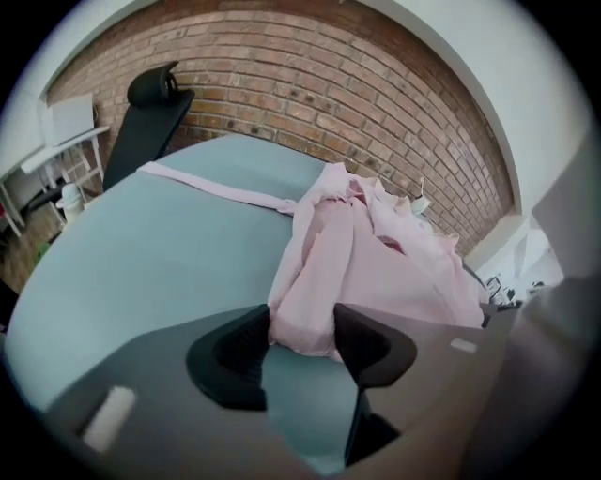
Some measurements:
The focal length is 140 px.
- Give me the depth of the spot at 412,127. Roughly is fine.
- It's about 0.41 meters away.
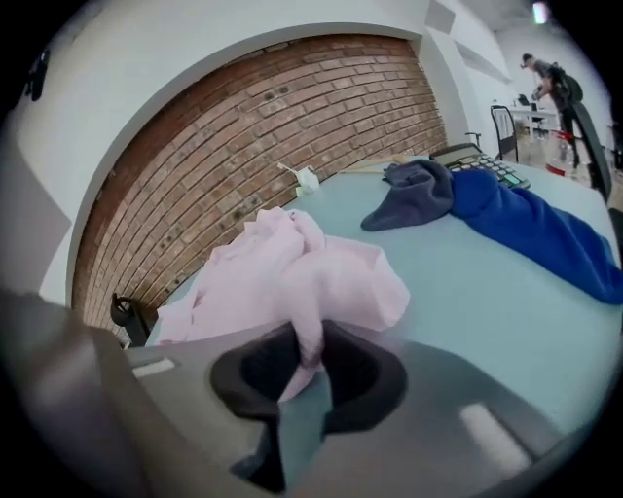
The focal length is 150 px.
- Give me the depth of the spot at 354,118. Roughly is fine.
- It's about 0.54 meters away.
